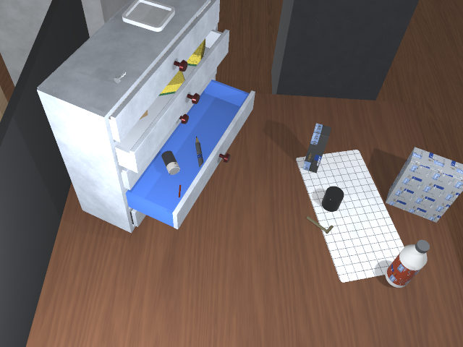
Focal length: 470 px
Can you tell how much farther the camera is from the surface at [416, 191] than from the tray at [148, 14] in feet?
0.7 feet.
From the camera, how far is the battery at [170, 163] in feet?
4.2 feet.
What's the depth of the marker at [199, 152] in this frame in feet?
4.3 feet.
